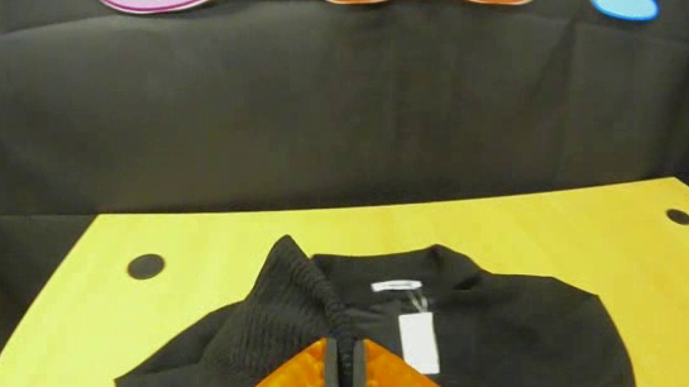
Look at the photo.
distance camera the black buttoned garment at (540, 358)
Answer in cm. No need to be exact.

29 cm

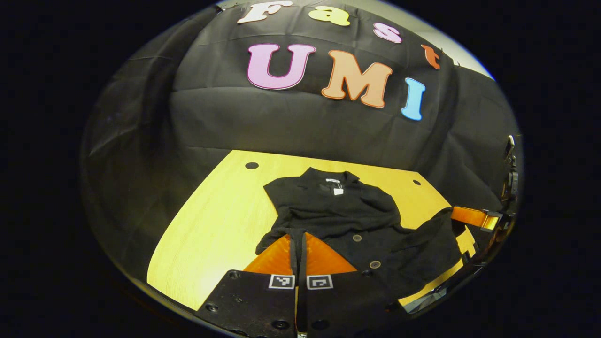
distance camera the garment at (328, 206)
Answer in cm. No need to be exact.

35 cm

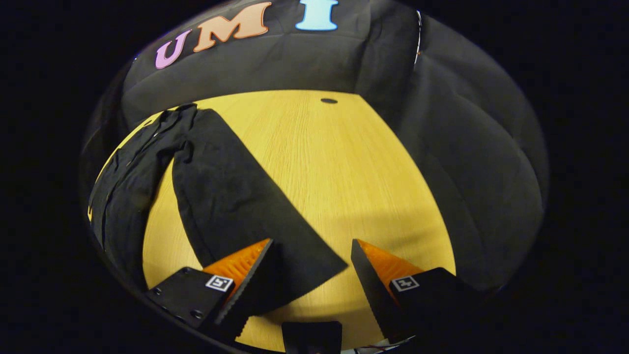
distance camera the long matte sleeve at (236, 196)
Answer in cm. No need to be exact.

20 cm

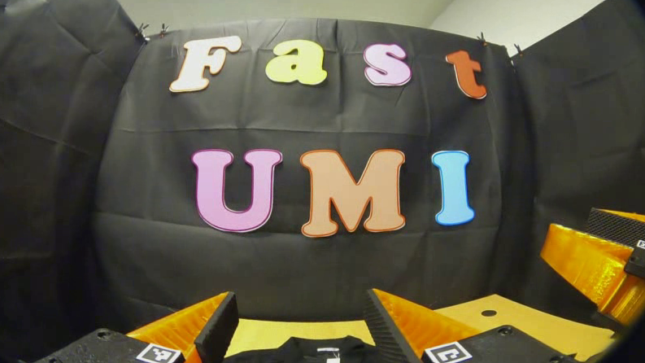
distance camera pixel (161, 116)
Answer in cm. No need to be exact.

80 cm

